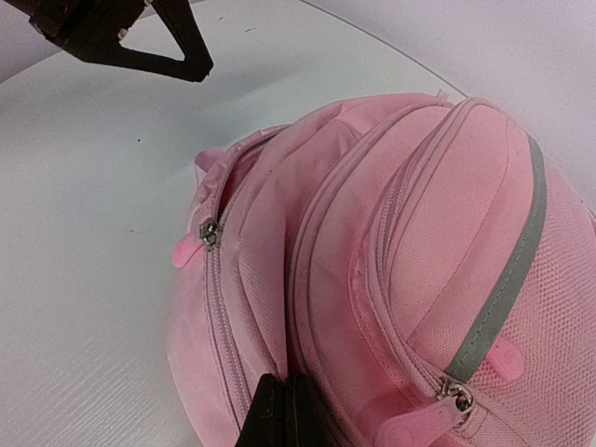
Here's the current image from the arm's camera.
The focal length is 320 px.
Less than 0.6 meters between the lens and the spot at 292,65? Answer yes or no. yes
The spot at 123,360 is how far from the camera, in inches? 6.8 inches
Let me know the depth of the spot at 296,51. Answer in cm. 40.3 centimeters
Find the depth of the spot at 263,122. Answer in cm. 30.9 centimeters
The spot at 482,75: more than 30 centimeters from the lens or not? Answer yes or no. yes
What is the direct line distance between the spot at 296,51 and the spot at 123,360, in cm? 41.6 centimeters
